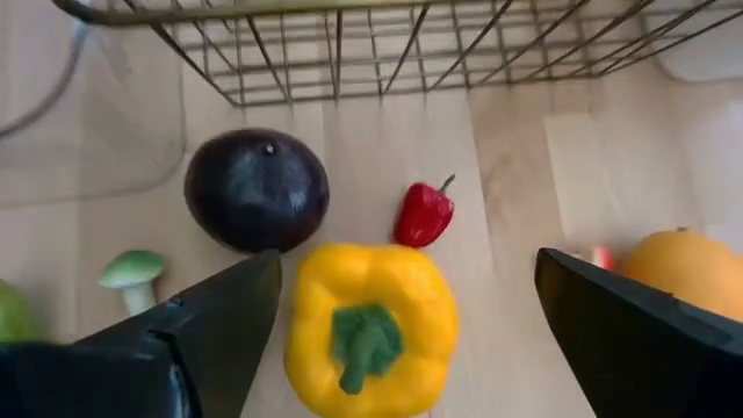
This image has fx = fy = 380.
the small red chili lateral side vs the fingertips: Right
distance from camera to the round purple eggplant: 6.6 inches
the round purple eggplant horizontal side vs hand: Left
planar fingertip move to the pepper: Left: 0.4 inches, down: 1.4 inches
the orange from gripper fingertips: 6.6 inches
